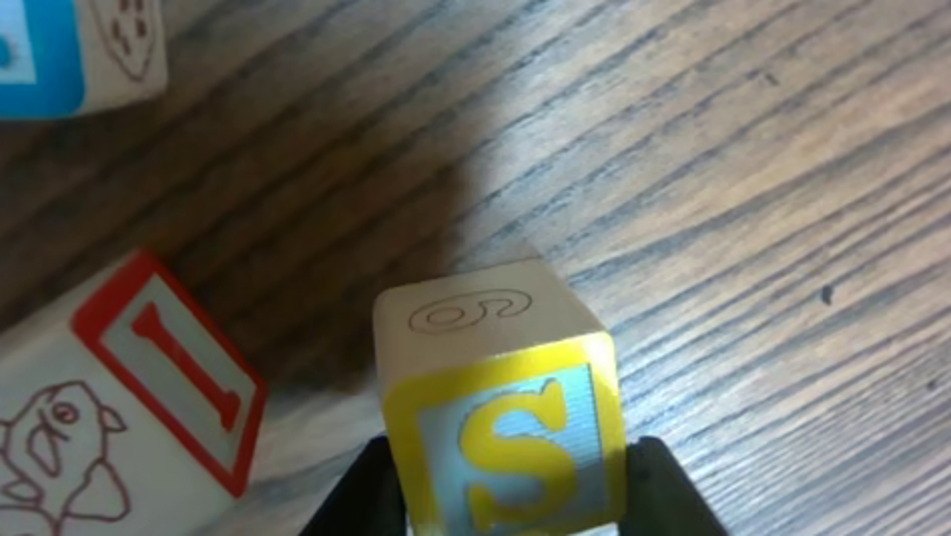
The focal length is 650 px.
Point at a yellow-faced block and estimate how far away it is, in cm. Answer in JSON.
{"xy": [494, 346], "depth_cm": 8.2}
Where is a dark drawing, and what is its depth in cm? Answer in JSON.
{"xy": [49, 444], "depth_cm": 7.1}
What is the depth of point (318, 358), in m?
0.107
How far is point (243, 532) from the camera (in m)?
0.113
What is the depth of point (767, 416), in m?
0.129
